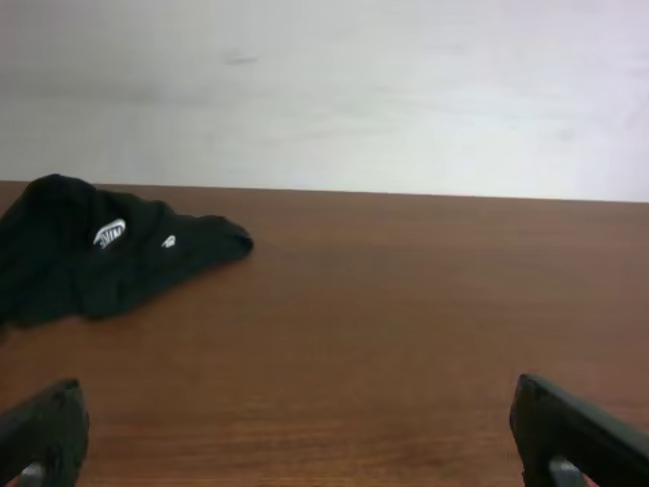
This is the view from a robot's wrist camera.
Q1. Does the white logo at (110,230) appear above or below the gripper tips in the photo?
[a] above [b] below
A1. a

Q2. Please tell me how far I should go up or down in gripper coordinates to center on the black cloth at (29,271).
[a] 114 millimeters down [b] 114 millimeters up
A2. a

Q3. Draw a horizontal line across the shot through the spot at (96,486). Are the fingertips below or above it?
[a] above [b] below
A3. a

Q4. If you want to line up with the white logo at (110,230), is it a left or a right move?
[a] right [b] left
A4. b

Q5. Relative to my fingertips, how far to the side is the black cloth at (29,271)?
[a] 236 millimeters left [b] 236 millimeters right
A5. a

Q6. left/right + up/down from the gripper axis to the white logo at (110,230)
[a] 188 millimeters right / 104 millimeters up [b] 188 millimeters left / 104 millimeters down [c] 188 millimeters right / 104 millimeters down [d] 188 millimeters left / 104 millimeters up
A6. b

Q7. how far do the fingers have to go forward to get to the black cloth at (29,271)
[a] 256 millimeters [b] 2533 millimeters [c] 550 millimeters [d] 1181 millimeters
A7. a

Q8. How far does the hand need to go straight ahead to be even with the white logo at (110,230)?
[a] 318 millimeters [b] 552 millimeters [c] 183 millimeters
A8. a

